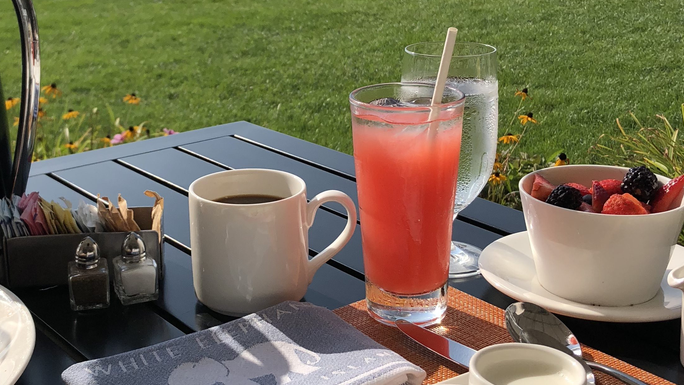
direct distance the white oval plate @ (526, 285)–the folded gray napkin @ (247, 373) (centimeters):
21
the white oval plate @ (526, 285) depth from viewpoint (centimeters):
74
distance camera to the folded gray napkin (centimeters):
66
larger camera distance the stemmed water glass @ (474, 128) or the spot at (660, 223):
stemmed water glass @ (474, 128)
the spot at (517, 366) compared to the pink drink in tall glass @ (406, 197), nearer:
spot at (517, 366)
